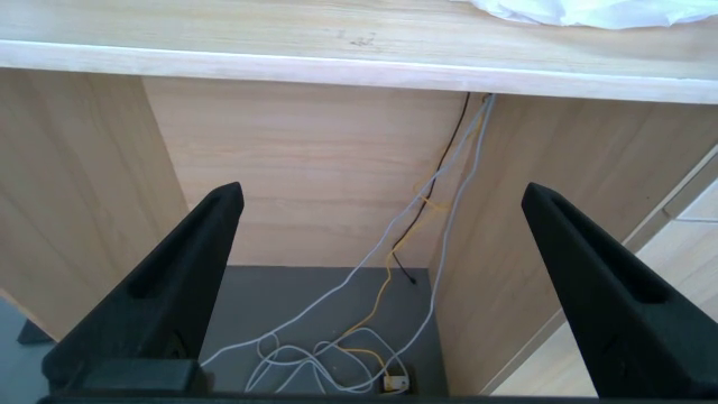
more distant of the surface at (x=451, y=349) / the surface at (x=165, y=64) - The surface at (x=451, y=349)
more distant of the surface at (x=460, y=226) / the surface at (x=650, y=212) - The surface at (x=460, y=226)
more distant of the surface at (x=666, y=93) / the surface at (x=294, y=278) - The surface at (x=294, y=278)
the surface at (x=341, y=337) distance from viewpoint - 113.4 centimetres
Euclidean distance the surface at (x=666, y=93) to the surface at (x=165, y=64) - 33.2 centimetres
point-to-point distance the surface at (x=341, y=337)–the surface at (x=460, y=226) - 48.9 centimetres
